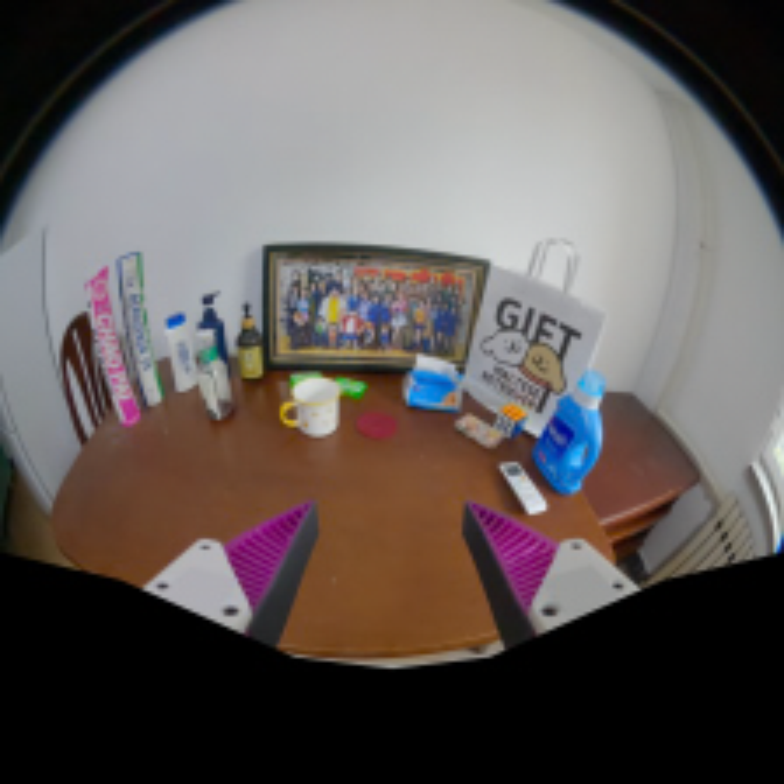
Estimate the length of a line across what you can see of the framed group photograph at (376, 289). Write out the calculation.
Actual size ≈ 32.9 cm
Opposite edges: (376, 246), (376, 369)
Apparent size = 369 − 246 = 123 px
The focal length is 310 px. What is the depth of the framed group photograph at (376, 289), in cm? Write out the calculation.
Depth = focal length × actual size / apparent size = 310 × 32.9 / 123 = 82.9 cm
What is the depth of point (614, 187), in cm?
67.8
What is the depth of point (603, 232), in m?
0.783
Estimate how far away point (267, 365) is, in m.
0.791
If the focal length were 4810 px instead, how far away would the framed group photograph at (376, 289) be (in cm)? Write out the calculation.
Depth = focal length × actual size / apparent size = 4810 × 32.9 / 123 = 1286.6 cm
